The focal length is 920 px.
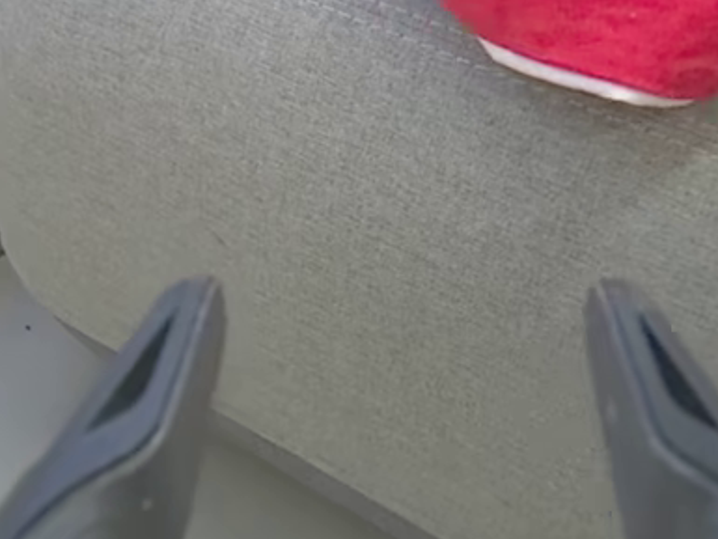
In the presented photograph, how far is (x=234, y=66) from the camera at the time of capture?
1.037 ft

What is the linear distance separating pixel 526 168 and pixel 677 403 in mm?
197

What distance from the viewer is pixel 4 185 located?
417 millimetres

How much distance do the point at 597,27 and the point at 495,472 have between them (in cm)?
17.0

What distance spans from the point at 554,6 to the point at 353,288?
12.1 centimetres

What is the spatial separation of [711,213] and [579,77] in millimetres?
56

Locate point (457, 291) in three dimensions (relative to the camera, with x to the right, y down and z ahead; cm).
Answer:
(3.3, 0.7, 30.3)

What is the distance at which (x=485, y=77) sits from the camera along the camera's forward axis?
0.284m

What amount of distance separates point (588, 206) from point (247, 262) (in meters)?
0.134

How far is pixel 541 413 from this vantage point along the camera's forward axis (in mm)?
310

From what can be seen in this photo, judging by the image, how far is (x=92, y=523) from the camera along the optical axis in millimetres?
76

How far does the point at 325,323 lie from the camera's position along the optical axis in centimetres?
34.2

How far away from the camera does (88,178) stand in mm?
373

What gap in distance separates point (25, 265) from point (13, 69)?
0.373ft

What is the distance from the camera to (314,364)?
360 millimetres

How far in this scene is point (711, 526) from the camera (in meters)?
0.077

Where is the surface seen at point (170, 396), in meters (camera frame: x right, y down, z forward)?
(-0.018, 0.012, 0.089)

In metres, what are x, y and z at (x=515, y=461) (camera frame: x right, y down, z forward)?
(0.057, 0.070, 0.331)
